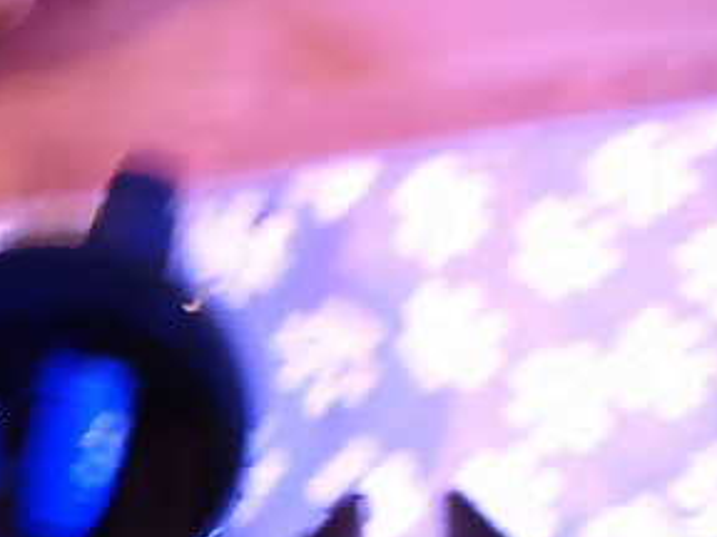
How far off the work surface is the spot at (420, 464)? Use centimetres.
Approx. 0.0 cm.
